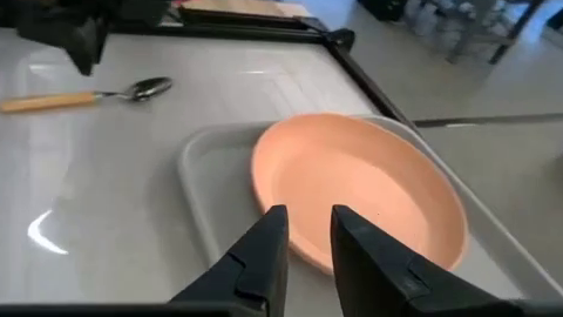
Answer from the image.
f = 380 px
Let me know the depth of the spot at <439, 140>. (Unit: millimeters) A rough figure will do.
From the lens, the spot at <439, 140> is about 2256 millimetres away.
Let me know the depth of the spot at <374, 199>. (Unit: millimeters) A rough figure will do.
From the lens, the spot at <374, 199> is about 454 millimetres away.
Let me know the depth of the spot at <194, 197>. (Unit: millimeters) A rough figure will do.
From the lens, the spot at <194, 197> is about 372 millimetres away.
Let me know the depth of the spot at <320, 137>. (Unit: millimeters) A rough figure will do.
From the lens, the spot at <320, 137> is about 496 millimetres away.
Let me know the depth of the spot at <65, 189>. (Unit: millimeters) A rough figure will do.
From the lens, the spot at <65, 189> is about 360 millimetres away.
